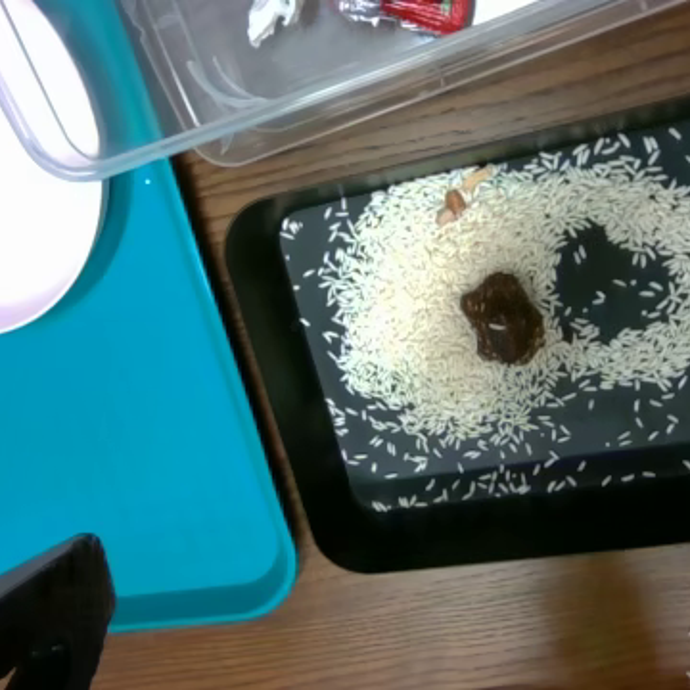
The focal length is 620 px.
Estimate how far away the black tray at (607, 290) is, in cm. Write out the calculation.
True size ≈ 20.0 cm
Opposite edges: (568, 124), (667, 540)
Apparent size = √((667 - 568)² + (540 - 124)²) = 428 px
Depth = focal length × true size / apparent size = 620 × 20.0 / 428 = 29.0 cm
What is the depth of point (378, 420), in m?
0.320
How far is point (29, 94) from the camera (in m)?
0.195
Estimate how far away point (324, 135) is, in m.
0.281
